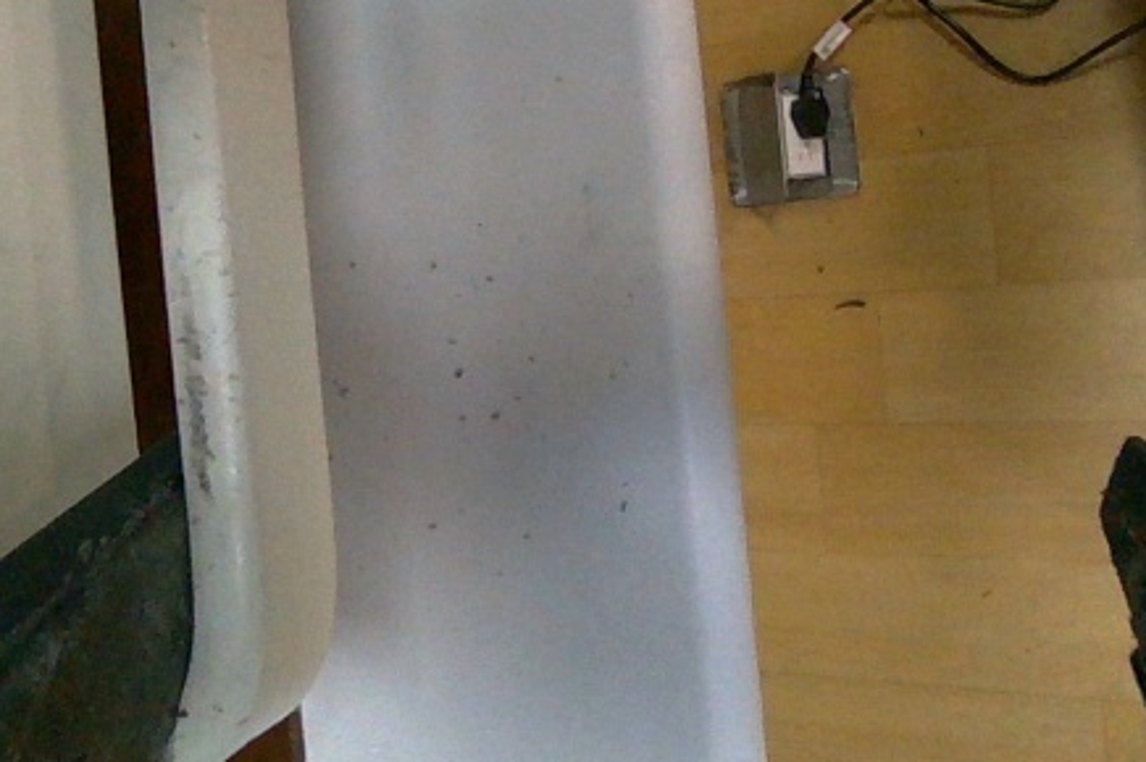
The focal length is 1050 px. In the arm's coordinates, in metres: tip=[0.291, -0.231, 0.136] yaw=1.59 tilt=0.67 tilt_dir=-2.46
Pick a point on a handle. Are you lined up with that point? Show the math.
Handle: pixel (224, 285)
Spot straight below the gripper: (1010, 292)
Offset right in the picture: about -0.030 m
Offset up in the picture: about 0.020 m
Picture right, in the arm's axes = (cos(yaw), sin(yaw)) = (cos(1.59), sin(1.59)) = (-0.019, 1.000)
Picture up, in the arm's axes = (-sin(yaw), cos(yaw)) = (-1.000, -0.019)
Move = offset right * picture right + offset up * picture up = -0.030 * (-0.019, 1.000) + 0.020 * (-1.000, -0.019) = (-0.019, -0.030) m
Target = tip + move = (0.291, -0.231) + (-0.019, -0.030) = (0.272, -0.261) m
Length of the move = sqrt((-0.019)^2 + (-0.030)^2) = 0.036 m
Lined up (within 0.02 m)? 0.036 >= 0.02, so no
